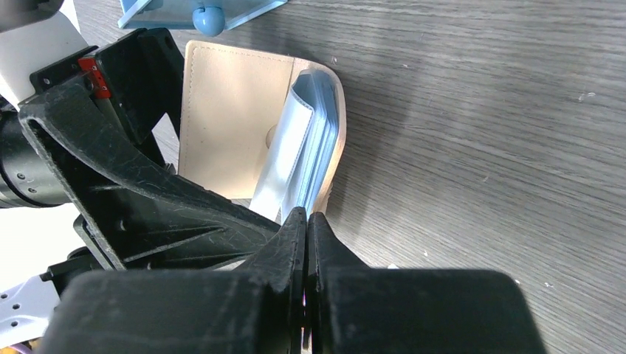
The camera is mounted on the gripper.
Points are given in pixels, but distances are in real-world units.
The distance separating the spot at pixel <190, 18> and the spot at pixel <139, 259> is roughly 15 cm.
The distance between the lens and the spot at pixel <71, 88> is 12 cm.
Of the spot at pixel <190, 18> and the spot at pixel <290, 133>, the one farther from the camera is the spot at pixel <190, 18>.
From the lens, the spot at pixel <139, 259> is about 16 cm away.
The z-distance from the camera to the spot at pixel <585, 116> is 12 cm.
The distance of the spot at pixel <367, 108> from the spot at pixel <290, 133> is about 5 cm.
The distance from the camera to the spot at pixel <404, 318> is 3 cm.
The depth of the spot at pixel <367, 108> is 18 cm.
